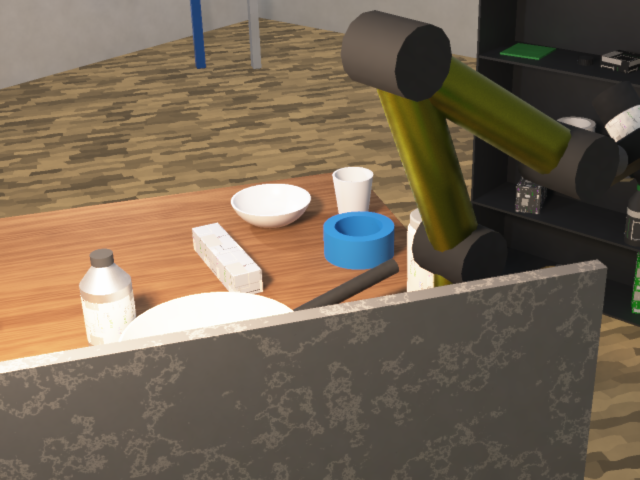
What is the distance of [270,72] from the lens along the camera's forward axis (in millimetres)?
4651

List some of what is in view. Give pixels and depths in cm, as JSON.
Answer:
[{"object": "bottle", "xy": [106, 299], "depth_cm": 126.7}]

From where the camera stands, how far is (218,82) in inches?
178.37

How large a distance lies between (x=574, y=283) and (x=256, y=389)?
0.356m

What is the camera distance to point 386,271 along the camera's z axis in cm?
135.8

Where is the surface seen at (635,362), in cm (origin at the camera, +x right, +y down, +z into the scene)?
(76.0, 29.5, 235.6)

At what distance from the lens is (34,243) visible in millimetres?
1625

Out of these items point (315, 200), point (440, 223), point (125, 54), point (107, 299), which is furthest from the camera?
point (125, 54)

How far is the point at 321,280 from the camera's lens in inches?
58.24

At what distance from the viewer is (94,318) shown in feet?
4.203

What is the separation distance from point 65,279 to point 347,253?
436mm

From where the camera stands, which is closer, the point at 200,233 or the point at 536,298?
the point at 536,298

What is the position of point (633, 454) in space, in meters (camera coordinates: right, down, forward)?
(0.656, 0.449, 2.049)

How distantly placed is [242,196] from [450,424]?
73.2 cm

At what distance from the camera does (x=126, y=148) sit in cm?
378.4

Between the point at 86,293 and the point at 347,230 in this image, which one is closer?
the point at 86,293

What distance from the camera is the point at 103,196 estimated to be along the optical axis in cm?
336.8

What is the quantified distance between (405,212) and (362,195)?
1557mm
